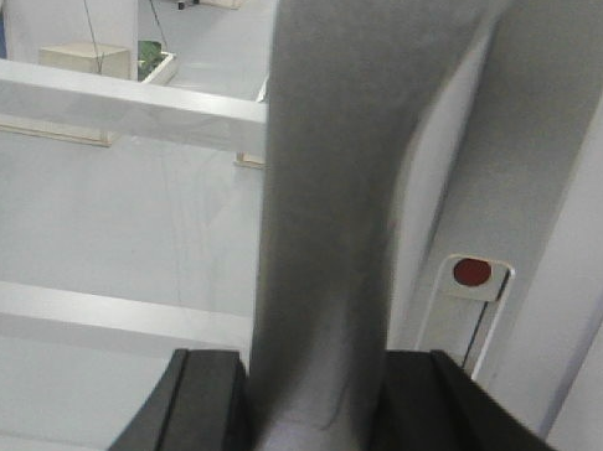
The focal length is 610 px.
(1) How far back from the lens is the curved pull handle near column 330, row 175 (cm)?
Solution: Somewhere near 7.9 cm.
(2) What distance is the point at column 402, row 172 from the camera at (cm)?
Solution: That's 7.9 cm.
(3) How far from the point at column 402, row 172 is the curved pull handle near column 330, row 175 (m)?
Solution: About 0.009 m.
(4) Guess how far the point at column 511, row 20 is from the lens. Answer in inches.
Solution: 7.0 in or so.
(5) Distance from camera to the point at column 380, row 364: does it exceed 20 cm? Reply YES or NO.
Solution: NO
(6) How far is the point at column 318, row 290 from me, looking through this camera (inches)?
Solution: It's 3.5 in away.
